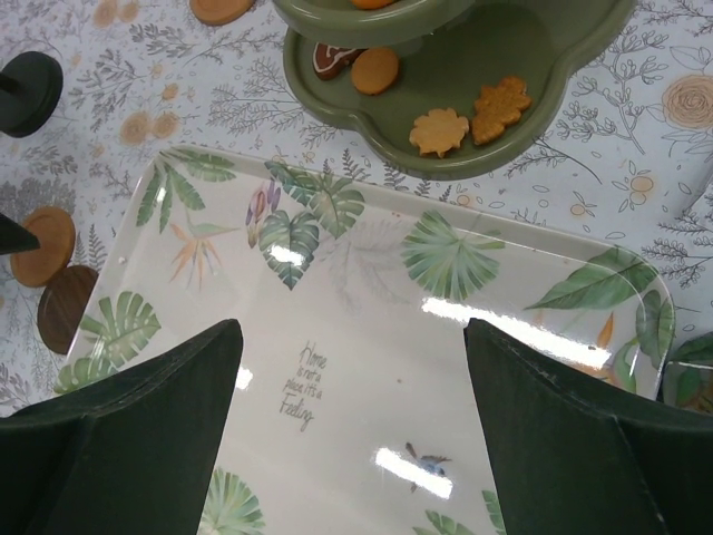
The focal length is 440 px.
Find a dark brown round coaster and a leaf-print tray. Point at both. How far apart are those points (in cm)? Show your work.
Dark brown round coaster: at (65, 295), depth ~ 44.0 cm
Leaf-print tray: at (352, 283), depth ~ 33.8 cm
Difference in the image plane ~ 29.3 cm
Depth difference = 44.0 - 33.8 = 10.2 cm
Straight-line distance = sqrt(difference in the image plane**2 + depth difference**2) = sqrt(29.3**2 + 10.2**2) = 31.0 cm
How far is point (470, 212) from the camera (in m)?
0.310
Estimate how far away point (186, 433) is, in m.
0.102
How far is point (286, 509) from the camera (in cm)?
31.8
